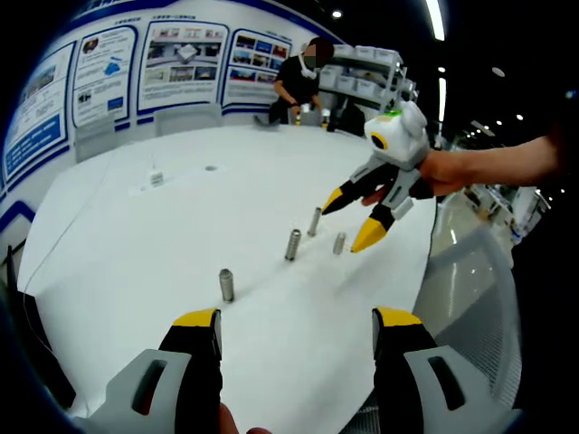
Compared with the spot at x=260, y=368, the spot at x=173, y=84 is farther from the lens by 45.1 inches.
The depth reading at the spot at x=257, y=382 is 5.8 inches.
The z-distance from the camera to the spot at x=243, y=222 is 13.9 inches.
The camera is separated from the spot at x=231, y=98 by 75.9 inches.
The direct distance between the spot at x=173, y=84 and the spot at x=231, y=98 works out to 31.1 inches.
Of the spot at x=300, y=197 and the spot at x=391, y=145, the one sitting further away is the spot at x=300, y=197.
